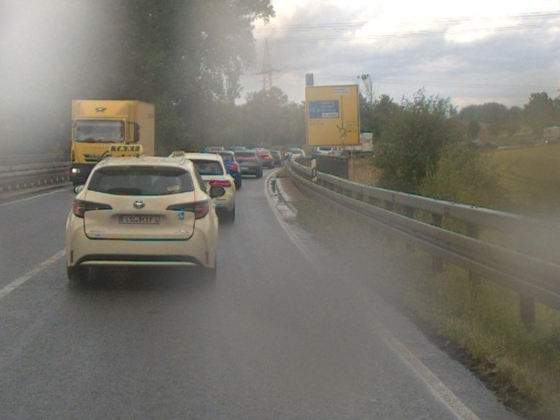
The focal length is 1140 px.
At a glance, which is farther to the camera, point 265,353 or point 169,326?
point 169,326

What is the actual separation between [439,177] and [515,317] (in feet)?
48.5

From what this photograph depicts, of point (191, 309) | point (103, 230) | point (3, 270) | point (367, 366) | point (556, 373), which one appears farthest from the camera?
point (3, 270)

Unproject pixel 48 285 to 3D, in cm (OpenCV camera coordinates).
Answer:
(-261, 81, 1274)

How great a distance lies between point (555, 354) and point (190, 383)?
2.69m

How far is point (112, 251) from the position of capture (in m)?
12.3

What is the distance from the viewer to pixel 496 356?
838cm

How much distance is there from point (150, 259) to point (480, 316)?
3.99 meters

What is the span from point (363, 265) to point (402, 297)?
2.84 m

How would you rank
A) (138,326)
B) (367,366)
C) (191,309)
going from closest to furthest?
(367,366) < (138,326) < (191,309)

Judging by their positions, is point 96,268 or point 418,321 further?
point 96,268

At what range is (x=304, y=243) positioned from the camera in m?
19.6

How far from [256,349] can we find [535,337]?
2.19 metres

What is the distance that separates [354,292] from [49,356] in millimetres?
5001

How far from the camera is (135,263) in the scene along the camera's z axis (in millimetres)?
12305

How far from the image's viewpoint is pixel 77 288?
40.8 ft

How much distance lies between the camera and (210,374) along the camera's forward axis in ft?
25.8

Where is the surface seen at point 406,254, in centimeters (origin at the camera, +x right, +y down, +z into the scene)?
(170, 57, 1561)

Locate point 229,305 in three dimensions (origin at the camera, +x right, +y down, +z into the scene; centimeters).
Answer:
(-51, 92, 1158)

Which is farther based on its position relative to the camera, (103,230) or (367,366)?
(103,230)

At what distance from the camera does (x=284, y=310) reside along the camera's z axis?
11258mm

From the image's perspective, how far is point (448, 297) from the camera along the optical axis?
11728 millimetres

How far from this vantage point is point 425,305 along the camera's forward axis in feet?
36.8
